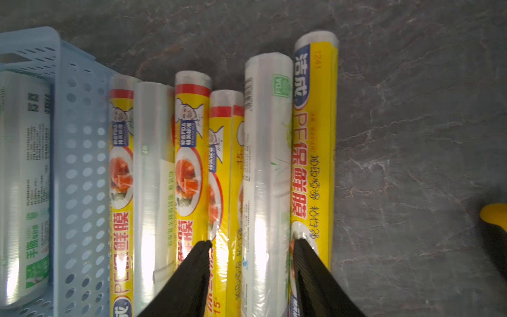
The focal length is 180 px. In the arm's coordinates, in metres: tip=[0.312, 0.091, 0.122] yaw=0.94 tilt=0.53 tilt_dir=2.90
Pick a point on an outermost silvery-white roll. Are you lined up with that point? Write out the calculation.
Outermost silvery-white roll: pixel (268, 71)
Spot straight below the gripper: (267, 215)
Error right in the image ≈ 0.001 m
Error up in the image ≈ 0.122 m
Image right, in the arm's axes = (cos(yaw), sin(yaw)) = (cos(0.94), sin(0.94)) = (0.590, 0.808)
Image up, in the arm's axes = (-sin(yaw), cos(yaw)) = (-0.808, 0.590)
Move = error right · image right + error up · image up = 0.001 · (0.590, 0.808) + 0.122 · (-0.808, 0.590) = (-0.098, 0.073) m
Target = tip + move = (0.312, 0.091) + (-0.098, 0.073) = (0.214, 0.164) m
Distance to move = √((-0.098)² + 0.073²) = 0.122 m
Lined up (within 0.02 m)? 0.122 ≥ 0.02, so no
